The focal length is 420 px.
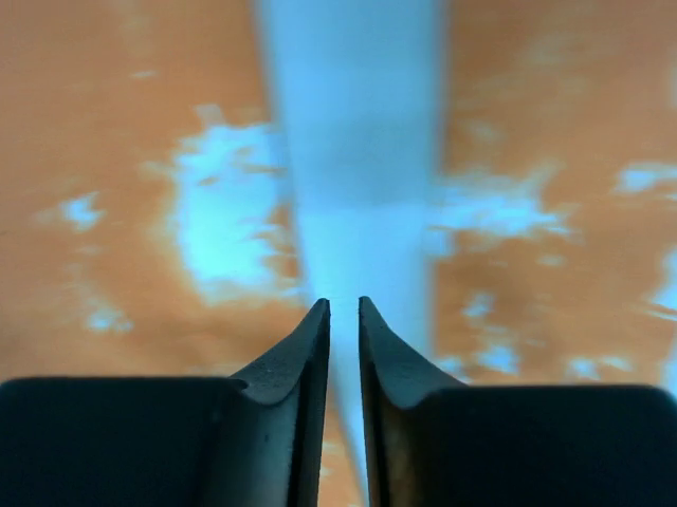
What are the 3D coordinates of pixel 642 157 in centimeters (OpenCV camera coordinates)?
(13.3, -4.3, 18.3)

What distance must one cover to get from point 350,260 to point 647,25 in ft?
0.484

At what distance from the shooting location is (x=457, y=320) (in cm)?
21.8

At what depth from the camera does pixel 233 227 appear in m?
0.177

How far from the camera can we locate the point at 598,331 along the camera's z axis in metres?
0.235

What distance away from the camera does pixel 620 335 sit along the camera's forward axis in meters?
0.239

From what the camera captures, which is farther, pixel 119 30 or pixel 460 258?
pixel 460 258

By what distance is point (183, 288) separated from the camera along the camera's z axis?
18.9 cm

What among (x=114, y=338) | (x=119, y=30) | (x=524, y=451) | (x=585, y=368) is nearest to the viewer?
(x=524, y=451)

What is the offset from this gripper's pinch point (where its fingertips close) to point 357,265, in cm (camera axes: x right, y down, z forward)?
(0.8, -1.4, 4.5)

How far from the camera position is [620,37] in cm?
15.6

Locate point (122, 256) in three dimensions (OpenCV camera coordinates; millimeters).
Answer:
(-96, 0, 177)

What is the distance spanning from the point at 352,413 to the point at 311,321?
0.493ft

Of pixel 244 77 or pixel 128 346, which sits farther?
pixel 128 346

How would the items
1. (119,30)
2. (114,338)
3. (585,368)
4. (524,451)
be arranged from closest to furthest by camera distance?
1. (524,451)
2. (119,30)
3. (114,338)
4. (585,368)

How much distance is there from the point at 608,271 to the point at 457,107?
0.413ft

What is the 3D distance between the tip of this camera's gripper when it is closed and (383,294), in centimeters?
5.9

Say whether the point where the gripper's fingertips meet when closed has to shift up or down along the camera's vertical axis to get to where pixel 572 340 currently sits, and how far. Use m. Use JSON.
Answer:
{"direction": "down", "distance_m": 0.031}

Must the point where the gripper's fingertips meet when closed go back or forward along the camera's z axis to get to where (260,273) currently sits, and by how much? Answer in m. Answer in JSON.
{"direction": "forward", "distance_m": 0.041}

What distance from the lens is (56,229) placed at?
0.168 meters

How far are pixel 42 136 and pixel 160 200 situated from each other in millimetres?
45

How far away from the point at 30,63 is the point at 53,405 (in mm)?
154

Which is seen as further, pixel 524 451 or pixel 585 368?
pixel 585 368

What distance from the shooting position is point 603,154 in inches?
7.07

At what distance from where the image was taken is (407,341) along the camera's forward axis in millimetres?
222

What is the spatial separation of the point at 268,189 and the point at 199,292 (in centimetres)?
6.0

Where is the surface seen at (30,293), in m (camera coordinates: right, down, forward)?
(-0.139, 0.017, 0.181)
